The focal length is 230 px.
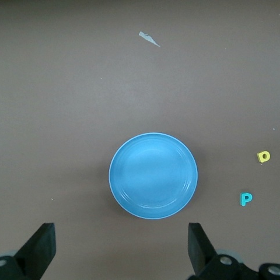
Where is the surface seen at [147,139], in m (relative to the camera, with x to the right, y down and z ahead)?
(0.017, -0.002, 0.506)

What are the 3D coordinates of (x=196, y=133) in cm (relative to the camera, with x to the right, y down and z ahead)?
(13.0, -1.5, 52.0)

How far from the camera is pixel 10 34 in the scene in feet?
1.614

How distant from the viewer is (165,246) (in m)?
0.540

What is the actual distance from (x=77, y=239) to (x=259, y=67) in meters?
0.580

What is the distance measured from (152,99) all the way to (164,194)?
0.222 meters

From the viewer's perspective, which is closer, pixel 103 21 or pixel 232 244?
pixel 103 21

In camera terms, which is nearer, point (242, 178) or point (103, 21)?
point (103, 21)

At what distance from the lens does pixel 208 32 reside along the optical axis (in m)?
0.503

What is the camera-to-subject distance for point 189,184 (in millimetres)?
512

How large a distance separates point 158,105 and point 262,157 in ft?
0.887

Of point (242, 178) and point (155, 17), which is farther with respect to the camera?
point (242, 178)

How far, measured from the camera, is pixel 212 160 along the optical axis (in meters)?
0.526

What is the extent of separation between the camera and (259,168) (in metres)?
0.530

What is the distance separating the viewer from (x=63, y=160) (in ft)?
1.698

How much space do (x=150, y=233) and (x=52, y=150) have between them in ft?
0.994

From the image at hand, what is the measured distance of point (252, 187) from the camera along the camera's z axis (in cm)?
53.4
